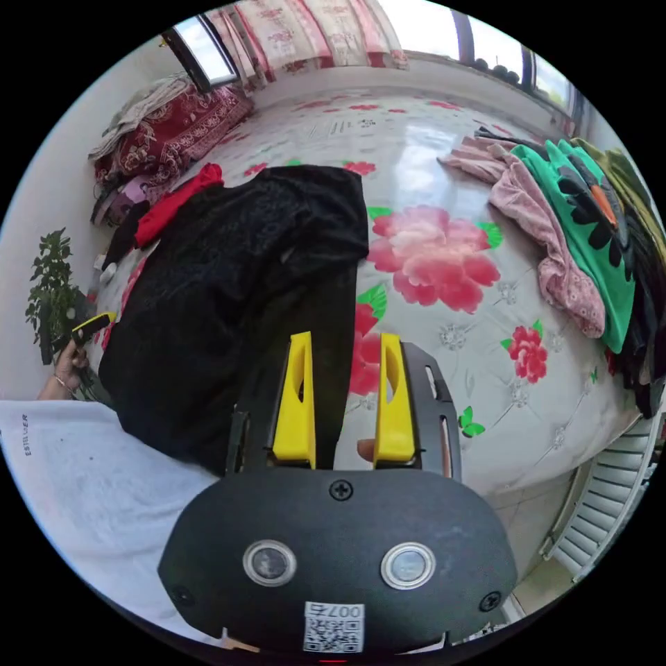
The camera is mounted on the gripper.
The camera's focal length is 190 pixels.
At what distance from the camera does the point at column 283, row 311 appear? 0.254 meters
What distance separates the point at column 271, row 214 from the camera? 0.320 meters
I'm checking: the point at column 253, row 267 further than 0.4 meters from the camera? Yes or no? no
